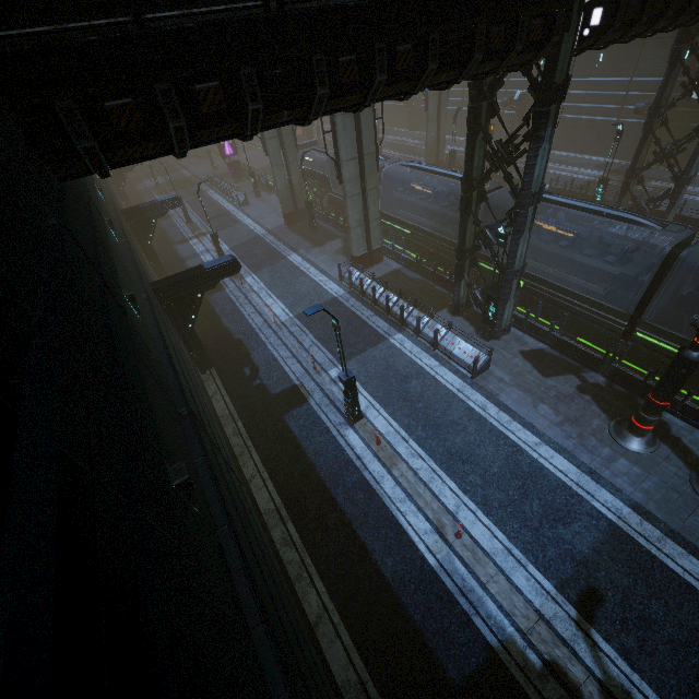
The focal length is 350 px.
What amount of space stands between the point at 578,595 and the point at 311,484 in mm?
8035

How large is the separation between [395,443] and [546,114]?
455 inches

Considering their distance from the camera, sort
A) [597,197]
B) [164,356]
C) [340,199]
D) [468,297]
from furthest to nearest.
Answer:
1. [340,199]
2. [597,197]
3. [468,297]
4. [164,356]

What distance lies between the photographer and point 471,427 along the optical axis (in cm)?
1305

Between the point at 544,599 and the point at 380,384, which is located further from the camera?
the point at 380,384

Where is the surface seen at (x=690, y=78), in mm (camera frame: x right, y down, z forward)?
(16342, -12995, 16734)

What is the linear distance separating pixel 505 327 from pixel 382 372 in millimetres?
6081

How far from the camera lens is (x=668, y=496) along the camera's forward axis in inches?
412

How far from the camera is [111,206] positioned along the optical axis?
63.9 ft

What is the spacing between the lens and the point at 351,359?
16562 millimetres

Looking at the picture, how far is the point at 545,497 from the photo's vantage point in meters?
10.9

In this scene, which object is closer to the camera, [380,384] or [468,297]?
[380,384]

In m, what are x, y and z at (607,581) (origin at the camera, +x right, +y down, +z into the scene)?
(6.76, 6.07, 9.14)

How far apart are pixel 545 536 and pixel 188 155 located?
223ft

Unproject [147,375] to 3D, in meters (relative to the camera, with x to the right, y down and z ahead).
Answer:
(-3.56, 0.45, 6.17)

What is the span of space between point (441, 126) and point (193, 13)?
110 ft

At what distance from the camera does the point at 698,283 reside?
61.0 feet

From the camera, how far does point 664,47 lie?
26.3 m

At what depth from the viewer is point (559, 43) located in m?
9.38

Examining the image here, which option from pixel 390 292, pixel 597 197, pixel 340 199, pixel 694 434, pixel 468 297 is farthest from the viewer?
pixel 340 199

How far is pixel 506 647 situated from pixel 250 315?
58.6 ft

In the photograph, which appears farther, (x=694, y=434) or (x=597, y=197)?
(x=597, y=197)

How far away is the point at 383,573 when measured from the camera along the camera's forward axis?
32.4 feet
